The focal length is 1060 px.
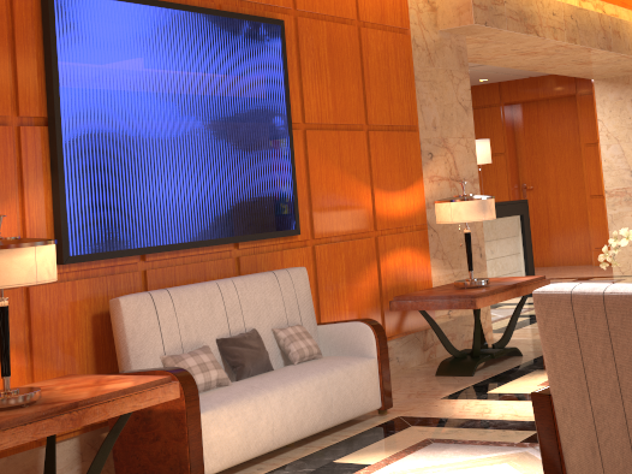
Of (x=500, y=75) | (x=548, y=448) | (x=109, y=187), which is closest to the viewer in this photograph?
(x=548, y=448)

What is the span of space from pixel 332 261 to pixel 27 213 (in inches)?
103

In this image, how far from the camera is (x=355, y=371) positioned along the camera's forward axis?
6428 millimetres

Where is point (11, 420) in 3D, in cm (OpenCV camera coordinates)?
(-116, 69, 434)

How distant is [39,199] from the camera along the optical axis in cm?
554

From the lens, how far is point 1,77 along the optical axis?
17.6ft

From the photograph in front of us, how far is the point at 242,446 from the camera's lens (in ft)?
18.3

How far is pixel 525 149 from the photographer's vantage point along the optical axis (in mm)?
17123

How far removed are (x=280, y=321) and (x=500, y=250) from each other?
7.24 metres

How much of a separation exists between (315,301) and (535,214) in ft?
33.9

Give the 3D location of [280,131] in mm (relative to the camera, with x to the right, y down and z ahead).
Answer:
(-234, -696, 7075)

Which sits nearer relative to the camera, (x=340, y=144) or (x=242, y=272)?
(x=242, y=272)

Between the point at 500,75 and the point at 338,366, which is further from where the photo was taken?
the point at 500,75

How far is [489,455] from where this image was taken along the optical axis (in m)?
5.45

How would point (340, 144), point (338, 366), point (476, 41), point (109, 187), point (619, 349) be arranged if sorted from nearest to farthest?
1. point (619, 349)
2. point (109, 187)
3. point (338, 366)
4. point (340, 144)
5. point (476, 41)

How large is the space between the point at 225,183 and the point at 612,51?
6.56m

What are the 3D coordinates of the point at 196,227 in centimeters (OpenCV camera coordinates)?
(-70, -6, 639)

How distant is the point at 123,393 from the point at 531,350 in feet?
15.2

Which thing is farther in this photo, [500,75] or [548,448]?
[500,75]

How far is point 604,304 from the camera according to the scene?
141 inches

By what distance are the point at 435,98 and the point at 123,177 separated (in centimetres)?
379

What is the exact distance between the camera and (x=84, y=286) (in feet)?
18.9

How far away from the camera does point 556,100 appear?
54.9 ft
